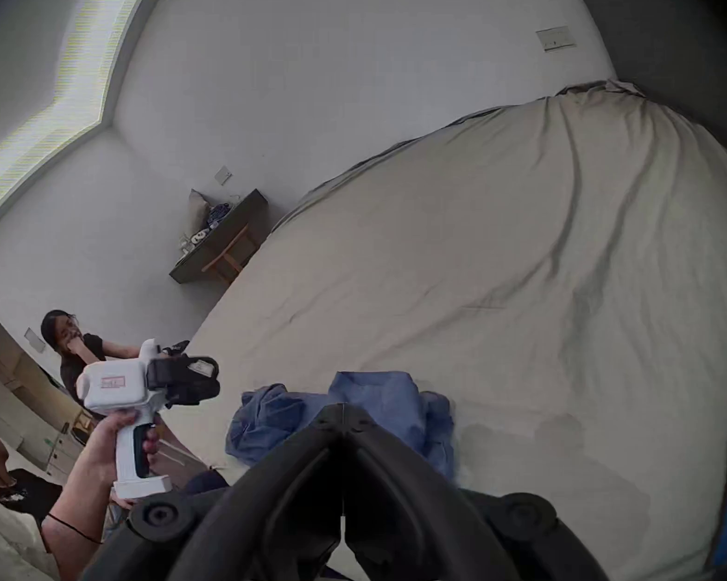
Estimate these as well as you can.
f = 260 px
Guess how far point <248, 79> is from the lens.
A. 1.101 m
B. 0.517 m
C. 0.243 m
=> A. 1.101 m
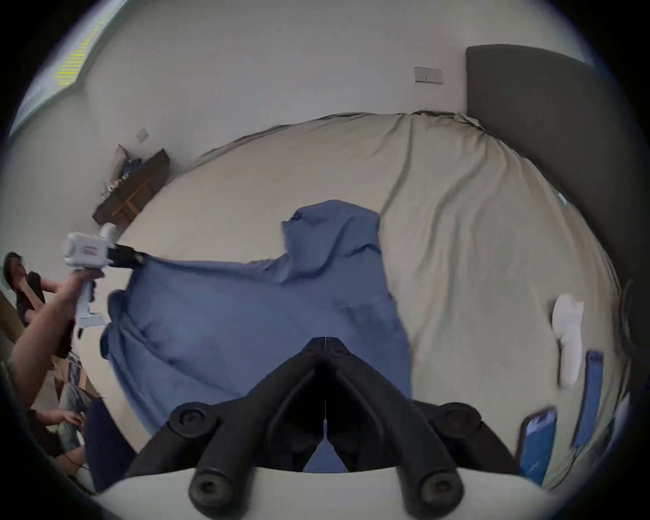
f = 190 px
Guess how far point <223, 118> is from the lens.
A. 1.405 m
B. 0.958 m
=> B. 0.958 m
